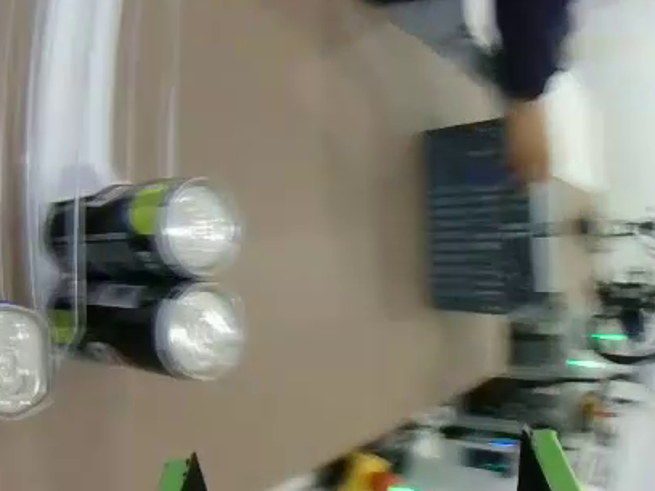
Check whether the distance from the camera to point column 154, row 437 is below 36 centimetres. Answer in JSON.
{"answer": false}

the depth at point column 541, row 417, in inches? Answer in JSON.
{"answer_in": 96}

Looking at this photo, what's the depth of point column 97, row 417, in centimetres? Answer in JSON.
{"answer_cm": 41}

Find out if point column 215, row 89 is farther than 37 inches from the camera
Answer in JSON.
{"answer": false}

